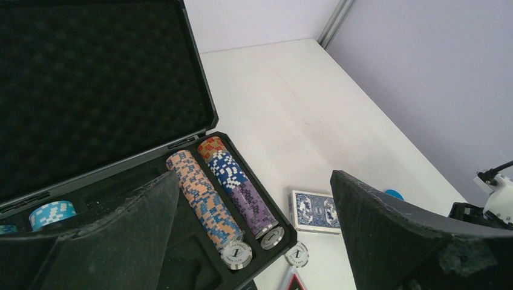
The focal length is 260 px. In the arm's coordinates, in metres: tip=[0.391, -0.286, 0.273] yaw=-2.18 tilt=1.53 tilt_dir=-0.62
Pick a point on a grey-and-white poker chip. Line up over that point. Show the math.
Grey-and-white poker chip: at (238, 252)
Going straight down, the gripper lands at: (202, 263)
Gap right in the image ≈ 0.044 m
Gap up in the image ≈ 0.016 m
Image right, in the arm's axes = (cos(yaw), sin(yaw)) = (cos(-2.18), sin(-2.18)) = (-0.572, -0.820)
Image up, in the arm's axes = (-sin(yaw), cos(yaw)) = (0.820, -0.572)
Move = gap right · image right + gap up · image up = 0.044 · (-0.572, -0.820) + 0.016 · (0.820, -0.572) = (-0.012, -0.045) m
New position = tip + move = (0.391, -0.286) + (-0.012, -0.045) = (0.379, -0.331) m
Length of the move = √((-0.012)² + (-0.045)²) = 0.047 m
Lined up before the move (within 0.02 m)? 0.047 ≥ 0.02, so no
